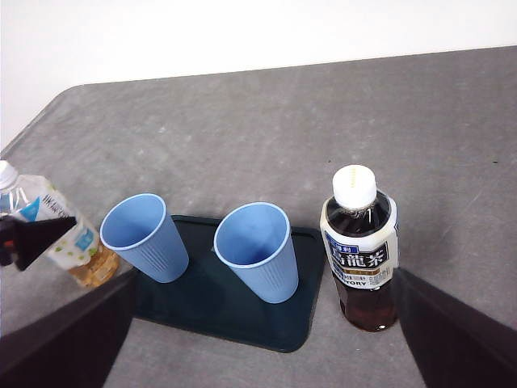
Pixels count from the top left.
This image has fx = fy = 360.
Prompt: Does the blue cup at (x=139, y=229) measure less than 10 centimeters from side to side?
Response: Yes.

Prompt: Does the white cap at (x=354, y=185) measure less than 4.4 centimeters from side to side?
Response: Yes.

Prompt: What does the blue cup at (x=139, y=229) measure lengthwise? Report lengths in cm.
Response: It's 11.8 centimeters long.

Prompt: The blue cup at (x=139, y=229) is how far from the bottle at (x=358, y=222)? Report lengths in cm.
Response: 31.1 centimeters

